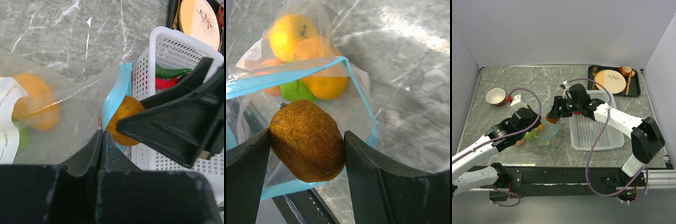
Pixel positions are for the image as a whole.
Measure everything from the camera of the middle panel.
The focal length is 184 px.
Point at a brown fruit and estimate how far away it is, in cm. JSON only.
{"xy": [308, 148], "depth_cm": 12.3}
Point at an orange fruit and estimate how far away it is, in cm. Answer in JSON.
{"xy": [327, 86], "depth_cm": 25.6}
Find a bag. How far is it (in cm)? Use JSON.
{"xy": [362, 114], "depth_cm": 28.2}
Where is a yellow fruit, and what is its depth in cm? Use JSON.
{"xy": [288, 35], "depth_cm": 27.5}
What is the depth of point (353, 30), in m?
0.277
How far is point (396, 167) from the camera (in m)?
0.073
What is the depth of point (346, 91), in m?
0.296
